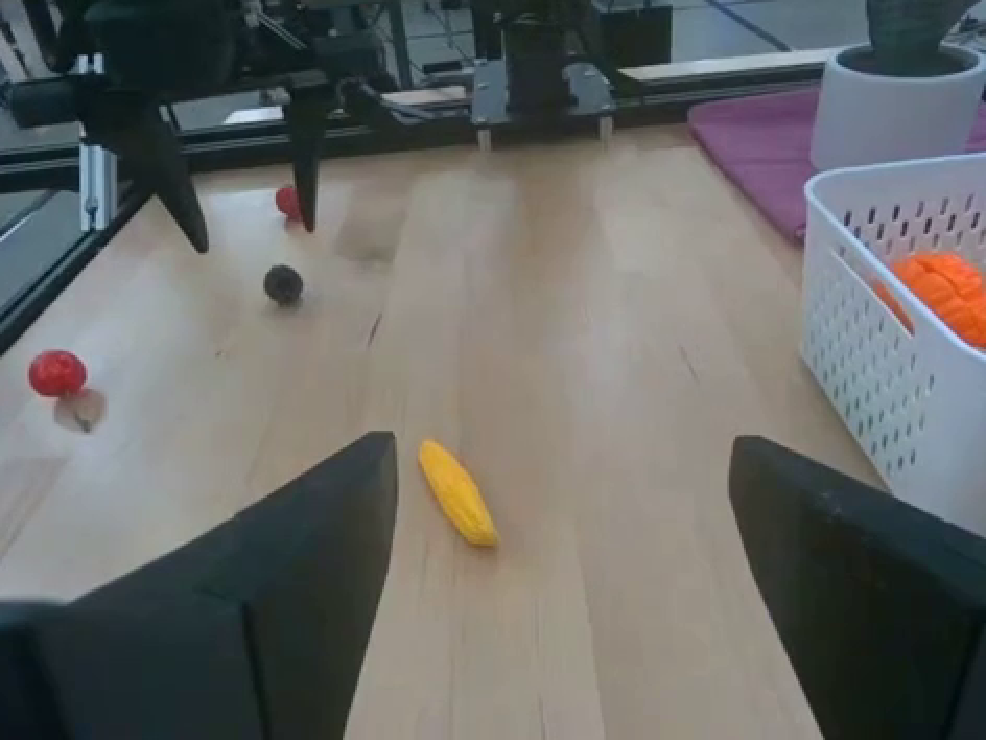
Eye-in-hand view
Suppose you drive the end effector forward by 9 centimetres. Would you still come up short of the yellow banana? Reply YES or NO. YES
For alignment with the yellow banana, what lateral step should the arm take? Taken left-right from the claw, the yellow banana is located 3.1 centimetres to the left.
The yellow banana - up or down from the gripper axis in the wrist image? In the camera picture, the vertical way to aim at the yellow banana is down.
